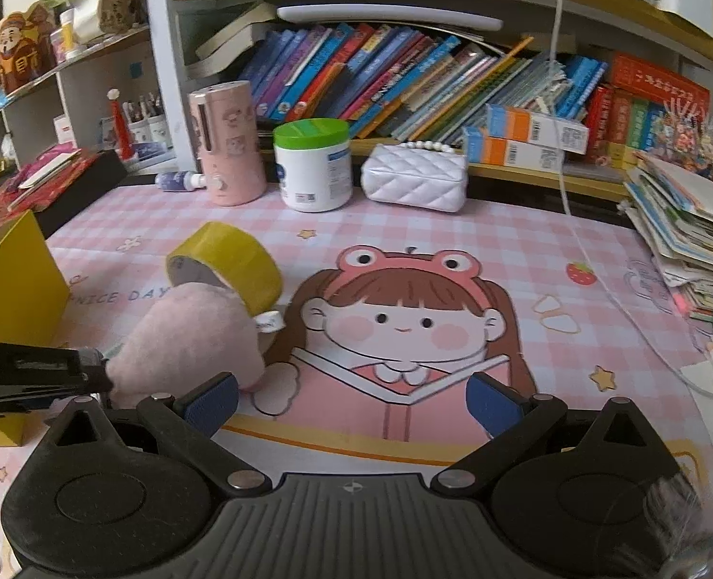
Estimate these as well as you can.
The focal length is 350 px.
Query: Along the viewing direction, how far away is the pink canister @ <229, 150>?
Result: ~40.9 centimeters
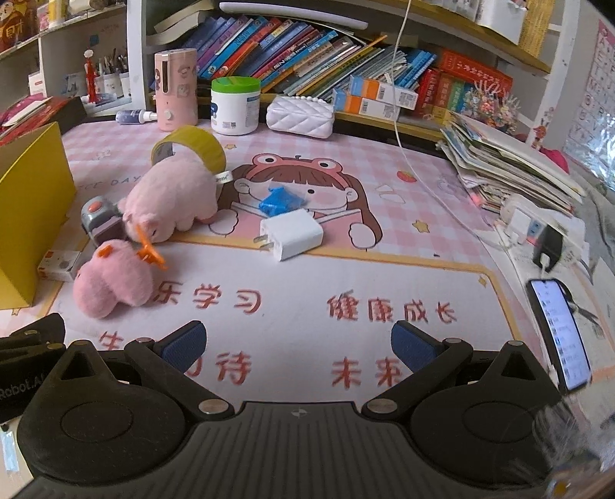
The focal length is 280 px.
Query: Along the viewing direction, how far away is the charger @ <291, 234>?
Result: ~28.0 centimeters
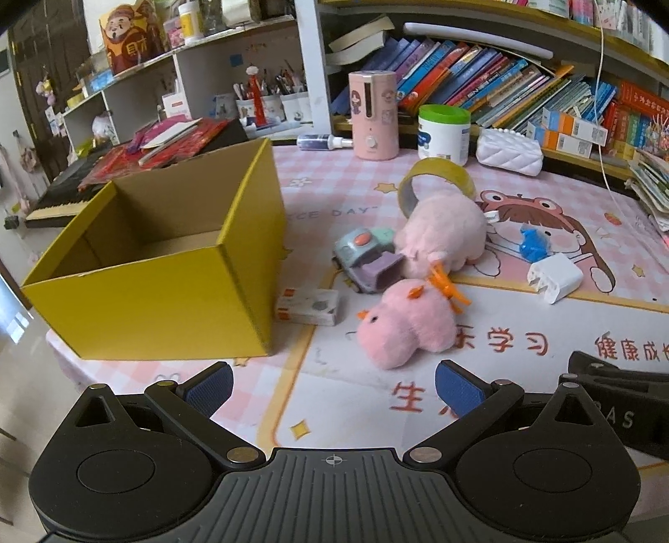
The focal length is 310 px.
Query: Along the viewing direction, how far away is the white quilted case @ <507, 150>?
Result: ~43.7 centimeters
